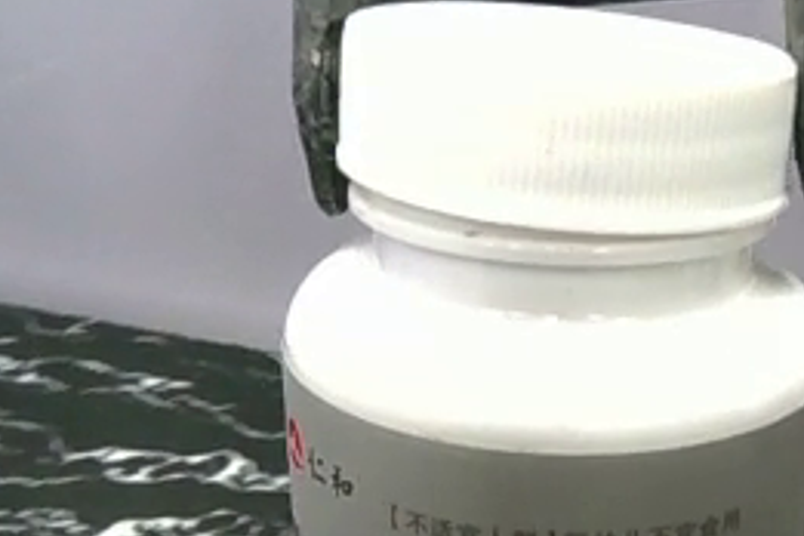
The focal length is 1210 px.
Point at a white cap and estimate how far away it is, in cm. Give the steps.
Pixel: (491, 112)
Edges: (340, 102), (789, 137)
Size in the image = √((789 − 340)² + (137 − 102)²) = 450 px
Actual size ≈ 3.5 cm
Depth = focal length × actual size / size in the image = 1210 × 3.5 / 450 = 9.4 cm
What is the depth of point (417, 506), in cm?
9.7
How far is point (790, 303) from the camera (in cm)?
10.5
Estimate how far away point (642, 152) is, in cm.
8.7
